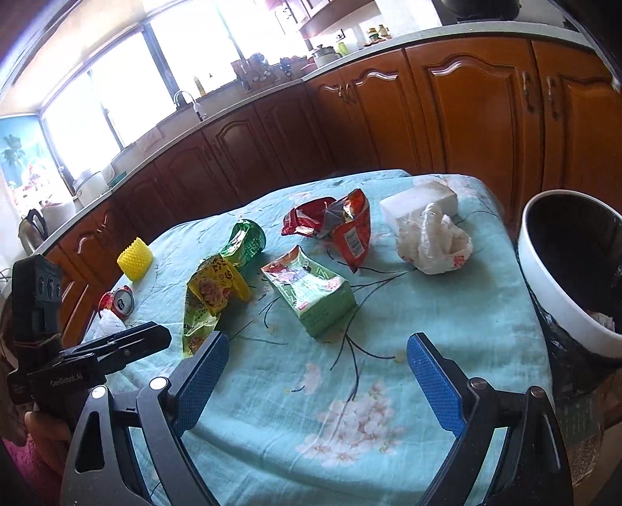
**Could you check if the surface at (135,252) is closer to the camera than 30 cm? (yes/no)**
no

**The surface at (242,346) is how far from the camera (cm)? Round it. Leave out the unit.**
21

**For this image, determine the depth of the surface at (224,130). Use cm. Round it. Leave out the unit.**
118

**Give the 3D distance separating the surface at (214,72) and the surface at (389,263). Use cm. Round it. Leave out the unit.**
206

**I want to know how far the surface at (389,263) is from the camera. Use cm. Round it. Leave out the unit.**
22

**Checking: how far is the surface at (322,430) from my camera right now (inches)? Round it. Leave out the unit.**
5

